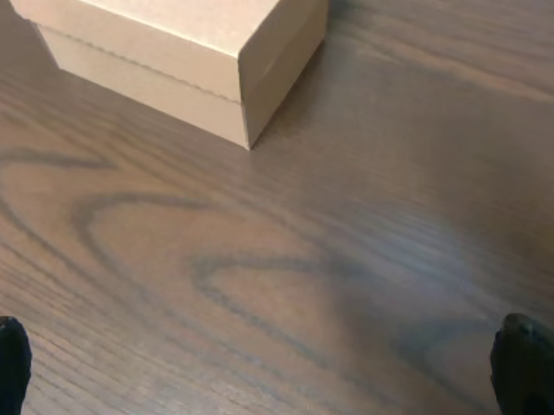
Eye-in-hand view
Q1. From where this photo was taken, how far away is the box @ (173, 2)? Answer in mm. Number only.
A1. 294

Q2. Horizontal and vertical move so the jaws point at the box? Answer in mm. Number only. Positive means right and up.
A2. (-52, 47)

